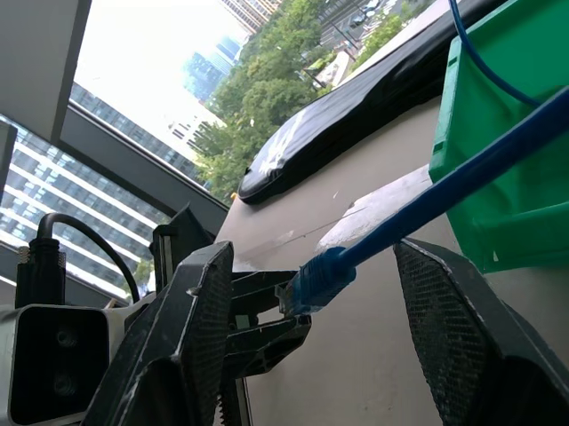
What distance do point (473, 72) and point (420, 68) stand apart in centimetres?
18.2

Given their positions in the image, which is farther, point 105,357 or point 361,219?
point 361,219

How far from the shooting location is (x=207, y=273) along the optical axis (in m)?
0.078

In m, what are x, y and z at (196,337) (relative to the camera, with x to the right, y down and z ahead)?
(-0.015, 0.023, 0.066)

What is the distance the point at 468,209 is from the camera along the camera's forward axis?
0.186m

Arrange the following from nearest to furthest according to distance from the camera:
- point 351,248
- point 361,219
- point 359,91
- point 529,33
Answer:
point 351,248
point 529,33
point 361,219
point 359,91

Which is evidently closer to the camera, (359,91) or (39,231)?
(39,231)

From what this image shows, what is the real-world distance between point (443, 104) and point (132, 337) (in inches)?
9.05

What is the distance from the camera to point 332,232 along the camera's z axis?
1.303ft

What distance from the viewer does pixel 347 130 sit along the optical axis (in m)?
0.498

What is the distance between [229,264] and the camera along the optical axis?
0.099 metres

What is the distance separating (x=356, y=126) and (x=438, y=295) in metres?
0.441

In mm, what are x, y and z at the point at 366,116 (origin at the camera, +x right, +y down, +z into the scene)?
(119, -130, 475)

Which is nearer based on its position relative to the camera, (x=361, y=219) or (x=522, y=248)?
(x=522, y=248)

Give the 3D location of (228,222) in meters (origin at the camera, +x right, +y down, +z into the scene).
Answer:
(-0.105, 0.021, 0.746)

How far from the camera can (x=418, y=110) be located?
1.359 feet

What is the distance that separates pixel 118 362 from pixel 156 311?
1.1cm

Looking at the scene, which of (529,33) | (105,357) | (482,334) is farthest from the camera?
(529,33)

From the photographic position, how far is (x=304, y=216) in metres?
0.478

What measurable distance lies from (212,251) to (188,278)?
0.016 m

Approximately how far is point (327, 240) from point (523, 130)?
0.332 m

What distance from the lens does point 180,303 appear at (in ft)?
0.223

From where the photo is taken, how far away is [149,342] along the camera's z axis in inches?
2.40
